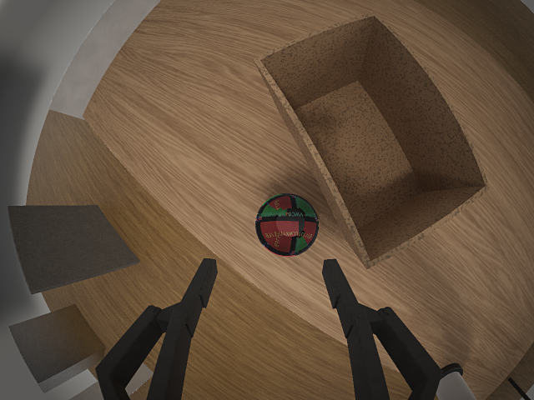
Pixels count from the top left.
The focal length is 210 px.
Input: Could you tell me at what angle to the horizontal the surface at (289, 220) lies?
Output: 0 deg
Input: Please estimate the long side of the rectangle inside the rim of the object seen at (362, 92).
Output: 8.3 inches
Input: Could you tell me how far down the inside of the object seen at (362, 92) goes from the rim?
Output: 5.9 inches
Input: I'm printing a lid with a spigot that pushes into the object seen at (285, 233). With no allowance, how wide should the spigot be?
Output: 3.3 inches
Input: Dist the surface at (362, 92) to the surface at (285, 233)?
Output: 10.3 inches
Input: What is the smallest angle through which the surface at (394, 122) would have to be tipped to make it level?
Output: 90 deg
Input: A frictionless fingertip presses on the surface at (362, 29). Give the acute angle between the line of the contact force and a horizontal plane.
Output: 0 deg
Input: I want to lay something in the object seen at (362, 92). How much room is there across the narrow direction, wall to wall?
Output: 5.6 inches
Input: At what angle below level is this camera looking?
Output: 76 deg
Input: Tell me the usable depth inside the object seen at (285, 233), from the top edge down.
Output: 1.7 inches
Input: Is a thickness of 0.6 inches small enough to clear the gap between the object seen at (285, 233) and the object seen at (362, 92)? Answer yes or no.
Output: yes
